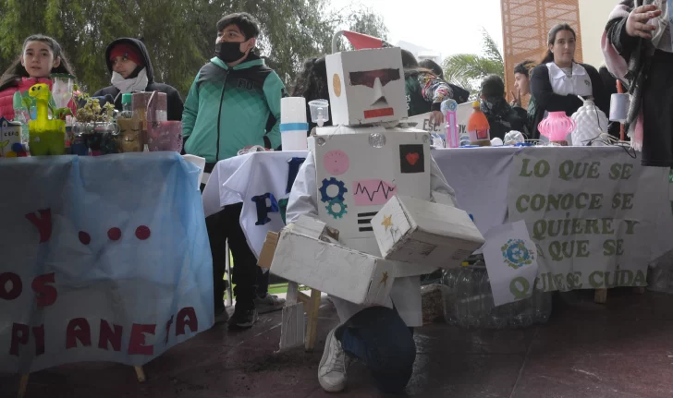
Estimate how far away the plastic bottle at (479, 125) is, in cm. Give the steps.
Opposite edges: (477, 100), (478, 145)
True size ≈ 23.9 cm
Size in the image = √((478 − 477)² + (145 − 100)²) = 45 px
Focal length ≈ 630 px
Distance from the camera = focal length × true size ÷ size in the image = 630 × 23.9 ÷ 45 = 334.6 cm
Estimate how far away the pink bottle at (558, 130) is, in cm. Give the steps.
Opposite edges: (537, 127), (574, 127)
True size ≈ 20.9 cm
Size in the image = 574 − 537 = 37 px
Distance from the camera = focal length × true size ÷ size in the image = 630 × 20.9 ÷ 37 = 355.9 cm
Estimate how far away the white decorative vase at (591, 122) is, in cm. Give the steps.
Opposite edges: (587, 98), (587, 145)
True size ≈ 25.6 cm
Size in the image = 145 − 98 = 47 px
Distance from the camera = focal length × true size ÷ size in the image = 630 × 25.6 ÷ 47 = 343.1 cm
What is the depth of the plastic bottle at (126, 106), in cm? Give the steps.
Opposite edges: (126, 92), (126, 117)
True size ≈ 10.9 cm
Size in the image = 117 − 92 = 25 px
Distance from the camera = focal length × true size ÷ size in the image = 630 × 10.9 ÷ 25 = 274.7 cm
